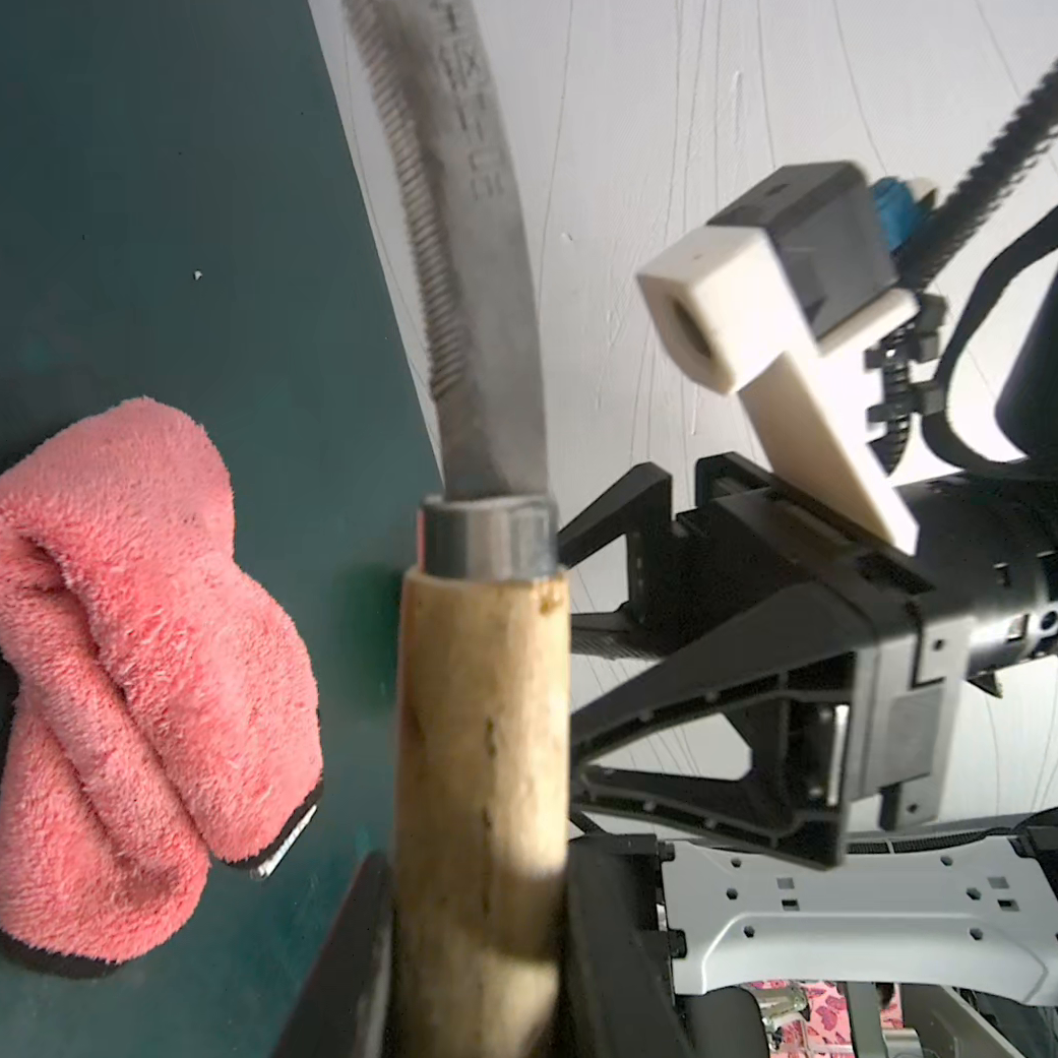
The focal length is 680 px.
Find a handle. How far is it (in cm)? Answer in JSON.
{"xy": [458, 925], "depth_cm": 6.5}
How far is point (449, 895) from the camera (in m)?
0.07
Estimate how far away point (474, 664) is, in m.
0.06
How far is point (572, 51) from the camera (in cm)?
51.9
